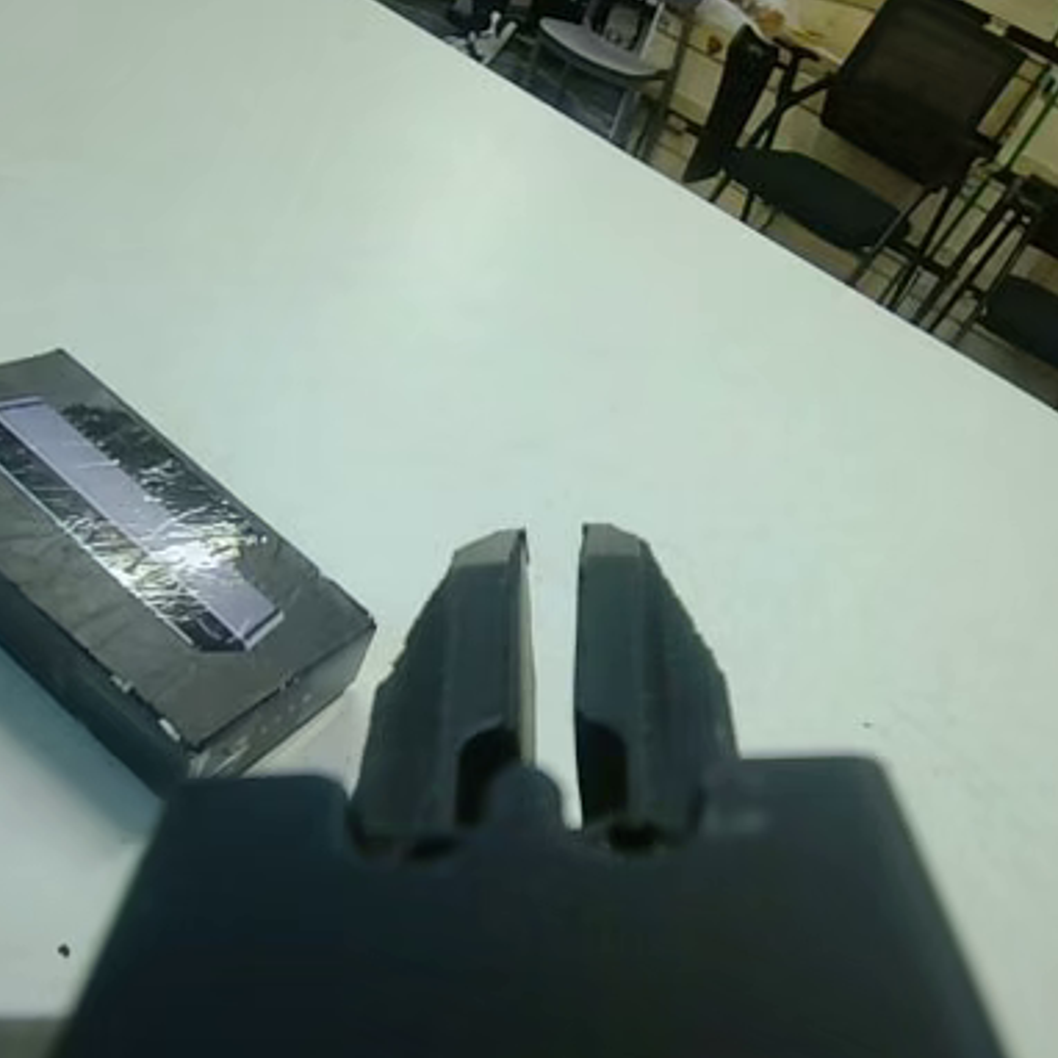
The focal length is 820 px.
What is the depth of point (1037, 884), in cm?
24.5
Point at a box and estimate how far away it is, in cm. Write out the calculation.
Pixel: (128, 583)
Edge pixels: (0, 644), (181, 453)
Size in the image = √((181 − 0)² + (644 − 453)²) = 263 px
True size ≈ 6.1 cm
Distance = focal length × true size ÷ size in the image = 820 × 6.1 ÷ 263 = 19.0 cm
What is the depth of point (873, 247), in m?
2.098
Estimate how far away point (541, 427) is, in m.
0.328
